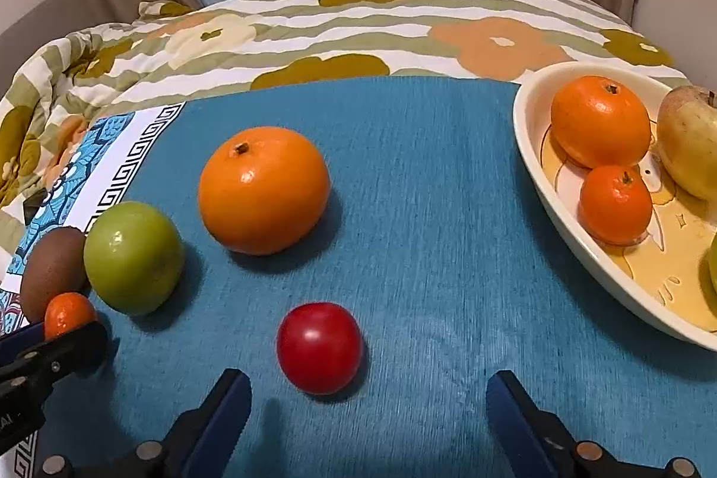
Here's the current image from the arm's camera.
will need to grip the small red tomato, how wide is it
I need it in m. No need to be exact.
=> 0.03 m
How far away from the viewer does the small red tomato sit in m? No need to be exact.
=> 0.12 m
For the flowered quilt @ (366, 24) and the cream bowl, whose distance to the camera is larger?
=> The flowered quilt
